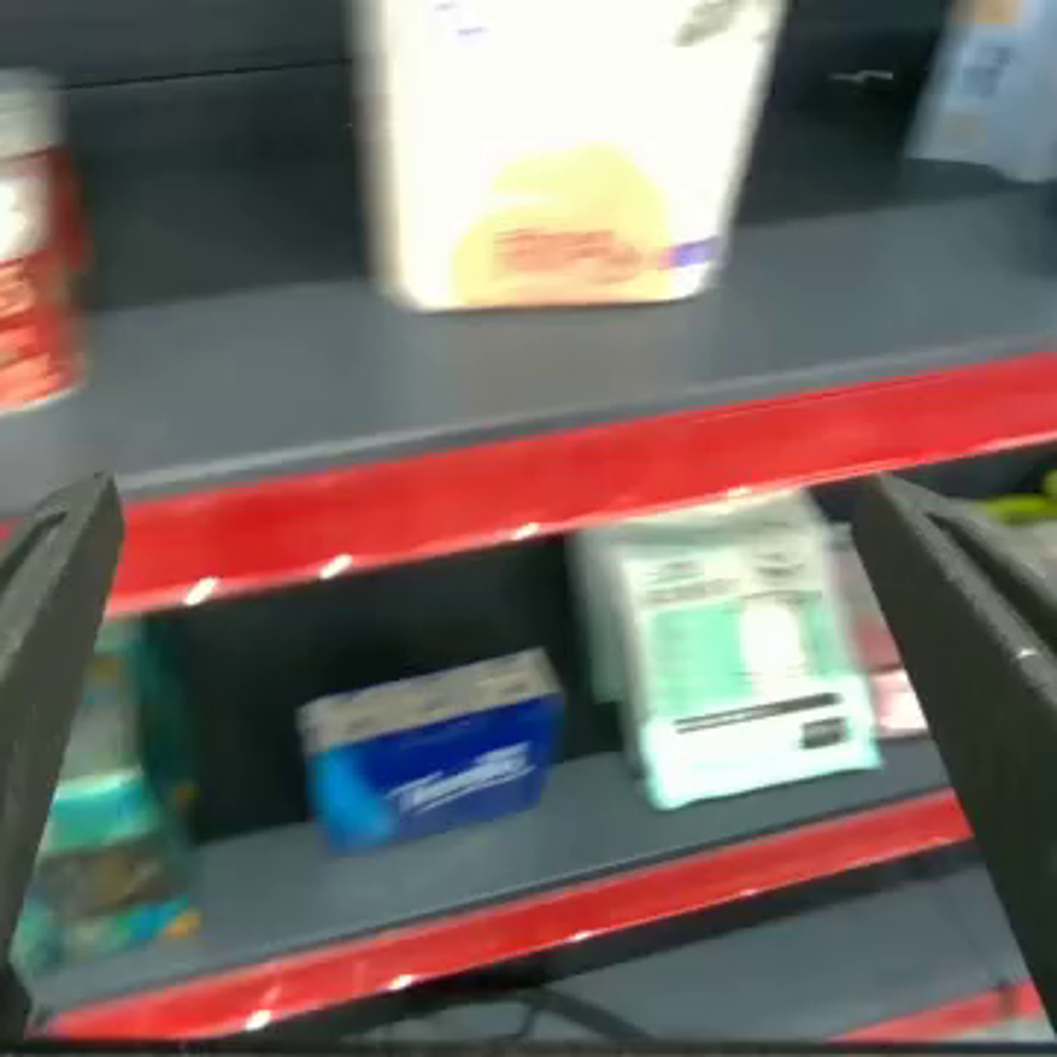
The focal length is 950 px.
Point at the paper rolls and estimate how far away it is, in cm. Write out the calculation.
Location: (565, 148)
Edges: (365, 155), (750, 155)
Span in pixels = 750 - 365 = 385 px
Real span ≈ 17.1 cm
Depth = focal length · real span / span in pixels = 950 · 17.1 / 385 = 42.2 cm
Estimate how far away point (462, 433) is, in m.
0.39
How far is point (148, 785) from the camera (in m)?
0.56
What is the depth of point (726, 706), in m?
0.72
